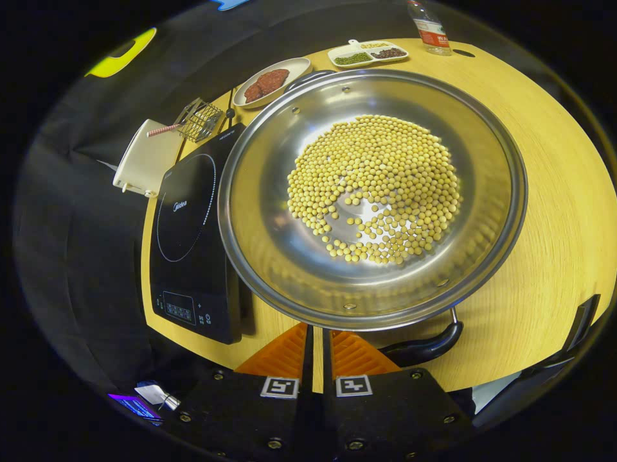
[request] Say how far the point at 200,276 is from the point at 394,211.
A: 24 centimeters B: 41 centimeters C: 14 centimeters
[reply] A
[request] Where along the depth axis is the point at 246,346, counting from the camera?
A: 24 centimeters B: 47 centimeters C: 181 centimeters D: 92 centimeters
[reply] A
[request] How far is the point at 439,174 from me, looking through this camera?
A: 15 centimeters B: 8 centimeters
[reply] A
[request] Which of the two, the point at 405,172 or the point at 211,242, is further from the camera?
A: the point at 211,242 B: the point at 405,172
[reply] A
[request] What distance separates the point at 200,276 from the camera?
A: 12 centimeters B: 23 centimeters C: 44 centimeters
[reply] B
